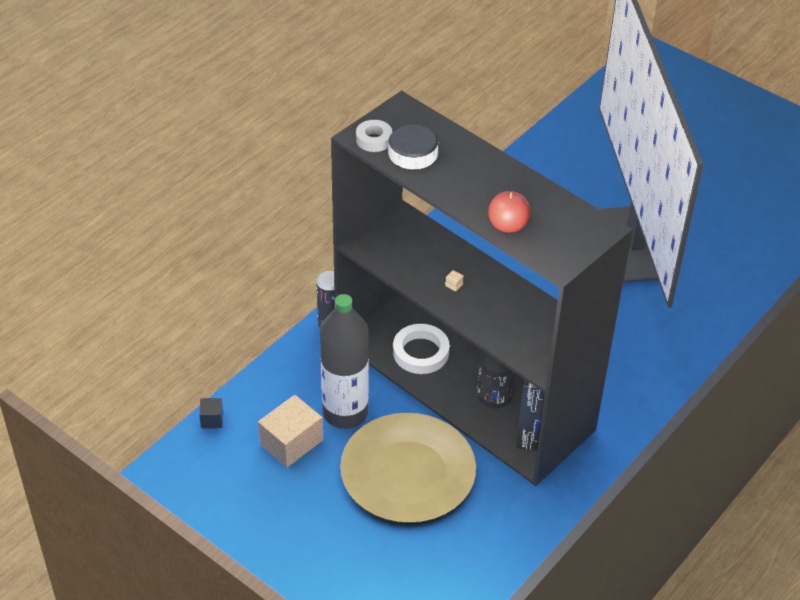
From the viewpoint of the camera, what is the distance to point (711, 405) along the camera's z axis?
2831mm

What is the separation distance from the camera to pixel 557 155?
3371 mm

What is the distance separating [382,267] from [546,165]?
29.49 inches

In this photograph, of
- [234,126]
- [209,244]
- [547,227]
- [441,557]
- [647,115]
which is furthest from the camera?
[234,126]

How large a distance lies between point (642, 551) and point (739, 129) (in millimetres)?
1062

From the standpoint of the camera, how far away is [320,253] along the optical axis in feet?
13.101

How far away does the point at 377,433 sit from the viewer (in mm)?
2799

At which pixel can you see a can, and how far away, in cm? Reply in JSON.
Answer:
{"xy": [413, 147], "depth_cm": 251.8}

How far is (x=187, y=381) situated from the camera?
368.0 cm

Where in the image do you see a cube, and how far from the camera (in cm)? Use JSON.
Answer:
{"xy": [211, 413], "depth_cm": 279.1}

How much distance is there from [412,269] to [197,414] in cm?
50.6

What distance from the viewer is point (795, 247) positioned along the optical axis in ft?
10.433

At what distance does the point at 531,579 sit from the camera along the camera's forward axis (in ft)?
8.130

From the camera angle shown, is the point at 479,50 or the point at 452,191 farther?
the point at 479,50

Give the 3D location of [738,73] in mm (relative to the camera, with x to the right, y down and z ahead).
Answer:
(1040, -696, 4556)

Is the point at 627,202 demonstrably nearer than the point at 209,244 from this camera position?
Yes

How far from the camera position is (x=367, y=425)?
2.800 m

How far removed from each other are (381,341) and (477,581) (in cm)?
57.8

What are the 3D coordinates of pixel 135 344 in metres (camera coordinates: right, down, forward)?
(-0.671, 0.113, 3.760)
